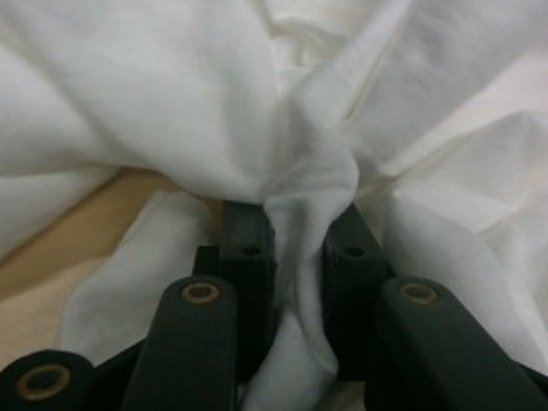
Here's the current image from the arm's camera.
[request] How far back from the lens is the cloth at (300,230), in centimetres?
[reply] 9.1
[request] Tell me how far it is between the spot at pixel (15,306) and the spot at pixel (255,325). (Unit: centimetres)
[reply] 5.4
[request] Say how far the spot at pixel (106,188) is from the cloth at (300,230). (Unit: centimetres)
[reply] 5.5
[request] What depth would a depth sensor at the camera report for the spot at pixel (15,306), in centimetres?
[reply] 9.2
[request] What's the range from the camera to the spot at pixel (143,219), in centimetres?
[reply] 10.6
